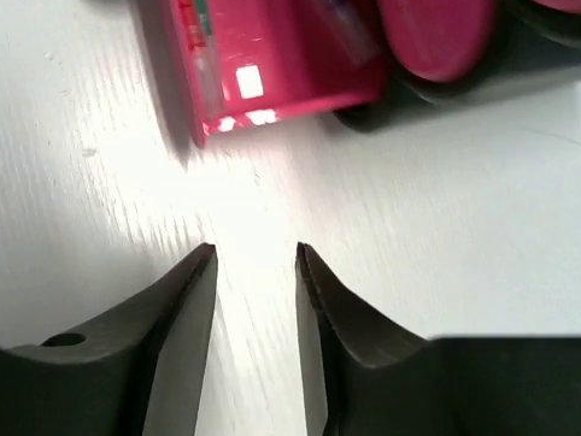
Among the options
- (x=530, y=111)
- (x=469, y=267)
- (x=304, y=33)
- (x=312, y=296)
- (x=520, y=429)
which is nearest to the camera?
(x=520, y=429)

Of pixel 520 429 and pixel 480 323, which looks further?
pixel 480 323

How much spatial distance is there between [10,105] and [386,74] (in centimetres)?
16.1

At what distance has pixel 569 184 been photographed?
31.2 cm

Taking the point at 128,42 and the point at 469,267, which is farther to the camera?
the point at 469,267

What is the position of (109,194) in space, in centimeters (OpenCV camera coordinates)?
(-8.1, -1.0, 20.7)

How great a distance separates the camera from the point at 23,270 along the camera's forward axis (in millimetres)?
194

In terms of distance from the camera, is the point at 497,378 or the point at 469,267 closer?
the point at 497,378

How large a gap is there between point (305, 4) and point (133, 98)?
9.6cm

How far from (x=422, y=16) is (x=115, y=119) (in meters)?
0.136

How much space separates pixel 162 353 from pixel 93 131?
156 millimetres

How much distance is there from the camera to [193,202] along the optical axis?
221mm

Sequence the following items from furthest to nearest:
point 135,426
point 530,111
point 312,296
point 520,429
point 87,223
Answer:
point 530,111 → point 87,223 → point 312,296 → point 135,426 → point 520,429

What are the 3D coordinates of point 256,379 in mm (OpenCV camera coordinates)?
(-17, 78, 229)

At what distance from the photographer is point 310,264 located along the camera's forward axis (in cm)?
12.6

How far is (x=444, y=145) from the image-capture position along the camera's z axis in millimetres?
275

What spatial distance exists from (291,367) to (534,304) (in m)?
0.163

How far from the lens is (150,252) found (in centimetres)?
21.3

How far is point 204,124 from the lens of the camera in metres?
0.183

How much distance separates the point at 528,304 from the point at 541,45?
7.87 inches

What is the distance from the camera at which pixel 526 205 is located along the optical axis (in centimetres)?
29.7

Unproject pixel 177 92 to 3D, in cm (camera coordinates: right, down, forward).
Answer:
(-5.3, -6.0, 22.0)

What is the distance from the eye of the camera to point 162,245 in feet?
0.705
